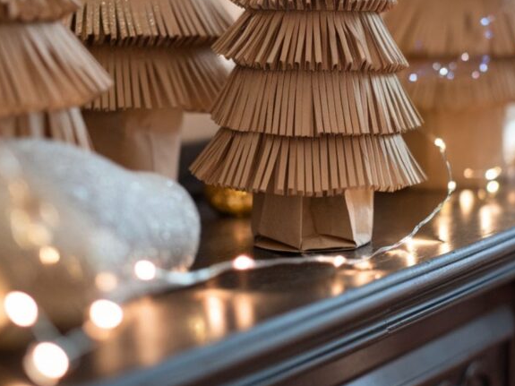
**Give the true size of the brown paper fringe layer located at column 306, row 163 along its longest axis. Answer in centimeters. Round it.**
14cm

**Tell me the distance between the white glittered ornament located at column 115, row 209 and the brown paper fringe layer located at column 306, row 163. Answer in centimeters. Round it.**
17cm

**Need depth of the brown paper fringe layer located at column 306, row 163 from the camera. Answer in centimeters. Round it.**
91cm

